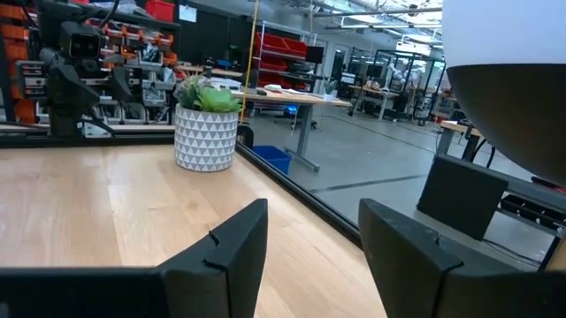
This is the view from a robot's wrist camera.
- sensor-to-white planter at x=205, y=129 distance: 0.562 m
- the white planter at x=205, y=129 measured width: 0.121 m
